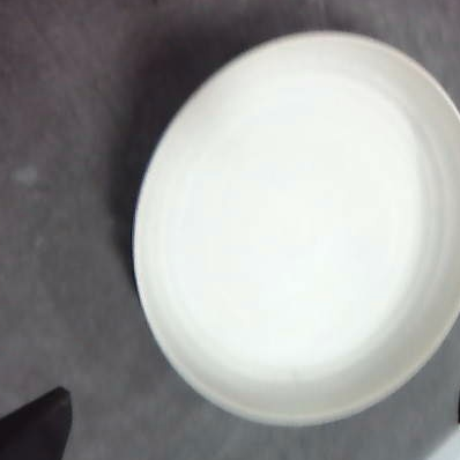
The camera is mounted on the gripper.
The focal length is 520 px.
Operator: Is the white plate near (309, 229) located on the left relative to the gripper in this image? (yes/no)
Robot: No
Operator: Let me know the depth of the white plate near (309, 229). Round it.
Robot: 0.29 m
